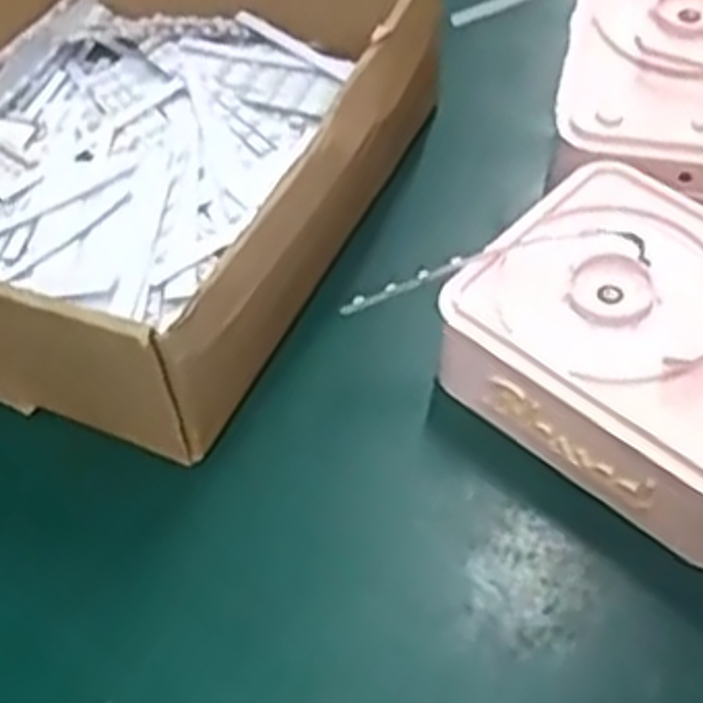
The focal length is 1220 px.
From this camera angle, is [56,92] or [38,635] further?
[56,92]

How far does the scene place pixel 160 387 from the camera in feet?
1.256

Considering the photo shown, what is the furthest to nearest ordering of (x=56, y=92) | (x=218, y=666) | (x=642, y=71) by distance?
(x=56, y=92), (x=642, y=71), (x=218, y=666)

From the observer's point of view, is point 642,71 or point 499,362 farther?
point 642,71

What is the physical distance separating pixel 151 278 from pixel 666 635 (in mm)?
215

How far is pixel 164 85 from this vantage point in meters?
0.510

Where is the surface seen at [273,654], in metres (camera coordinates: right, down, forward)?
(-0.024, 0.094, 0.372)

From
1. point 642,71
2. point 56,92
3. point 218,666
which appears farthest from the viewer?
point 56,92

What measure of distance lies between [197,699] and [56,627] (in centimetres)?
5.2

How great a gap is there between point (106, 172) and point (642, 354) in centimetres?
21.8

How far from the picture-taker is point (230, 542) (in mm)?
393

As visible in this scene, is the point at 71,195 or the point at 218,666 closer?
the point at 218,666

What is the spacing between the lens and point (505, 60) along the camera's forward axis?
517 mm

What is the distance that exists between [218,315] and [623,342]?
0.422 ft

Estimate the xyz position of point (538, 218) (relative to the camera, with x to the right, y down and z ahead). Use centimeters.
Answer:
(6.5, -4.6, 42.6)

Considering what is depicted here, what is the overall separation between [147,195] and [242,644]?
17.6 centimetres

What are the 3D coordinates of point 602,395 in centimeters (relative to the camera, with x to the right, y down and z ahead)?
(7.7, 1.4, 37.5)

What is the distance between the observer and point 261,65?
0.514 metres

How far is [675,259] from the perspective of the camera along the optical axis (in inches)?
16.00

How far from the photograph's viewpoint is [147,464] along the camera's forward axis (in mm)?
415

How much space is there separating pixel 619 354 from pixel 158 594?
0.164 metres

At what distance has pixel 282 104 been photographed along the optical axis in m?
0.500

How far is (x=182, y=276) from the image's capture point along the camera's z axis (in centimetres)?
44.4
